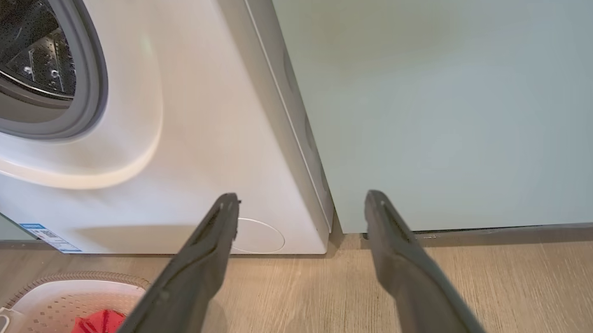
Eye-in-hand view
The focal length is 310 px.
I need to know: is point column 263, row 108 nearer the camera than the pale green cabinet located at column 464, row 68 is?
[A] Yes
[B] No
B
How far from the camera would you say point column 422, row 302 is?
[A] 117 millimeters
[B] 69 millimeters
B
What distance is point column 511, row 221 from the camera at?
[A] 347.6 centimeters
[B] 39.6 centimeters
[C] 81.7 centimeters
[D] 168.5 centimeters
B
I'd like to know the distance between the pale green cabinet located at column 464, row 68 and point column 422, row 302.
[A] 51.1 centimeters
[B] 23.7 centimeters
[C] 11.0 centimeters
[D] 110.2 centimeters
B
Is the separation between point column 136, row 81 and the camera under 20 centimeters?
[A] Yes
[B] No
B
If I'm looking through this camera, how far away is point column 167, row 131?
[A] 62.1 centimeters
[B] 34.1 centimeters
B
